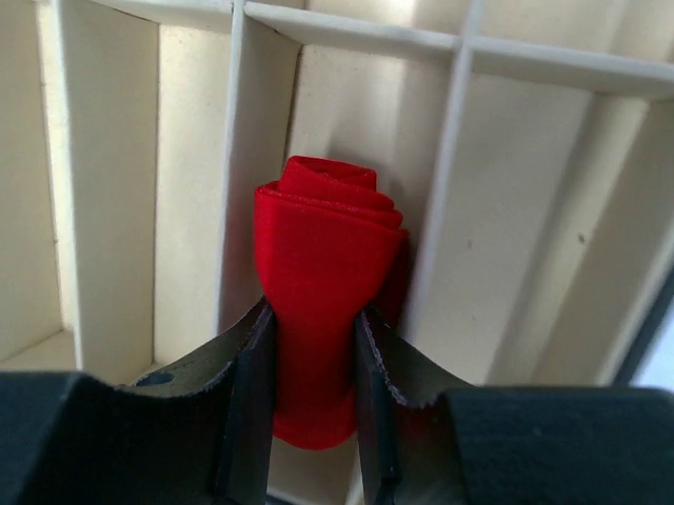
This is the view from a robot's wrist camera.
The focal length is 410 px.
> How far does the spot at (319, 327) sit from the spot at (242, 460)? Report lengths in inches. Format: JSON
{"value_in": 2}
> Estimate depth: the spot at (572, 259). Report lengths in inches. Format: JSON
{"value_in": 6}
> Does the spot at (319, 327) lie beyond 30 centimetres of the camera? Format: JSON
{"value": false}
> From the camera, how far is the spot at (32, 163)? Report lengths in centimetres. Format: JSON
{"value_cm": 18}
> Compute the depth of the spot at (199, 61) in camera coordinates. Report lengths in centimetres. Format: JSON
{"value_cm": 15}
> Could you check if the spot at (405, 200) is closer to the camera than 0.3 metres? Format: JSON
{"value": true}
